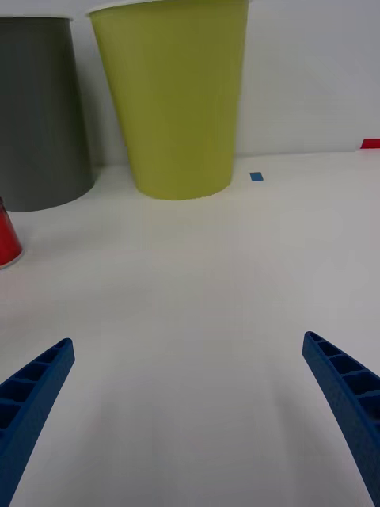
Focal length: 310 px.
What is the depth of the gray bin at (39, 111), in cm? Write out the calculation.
Real size ≈ 23.8 cm
Edge pixels: (47, 17), (47, 208)
Size in pixels = 208 - 17 = 191 px
Distance = focal length * real size / size in pixels = 310 * 23.8 / 191 = 38.6 cm
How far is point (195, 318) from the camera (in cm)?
26.2
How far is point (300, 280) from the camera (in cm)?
29.3
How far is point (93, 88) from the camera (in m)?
0.529
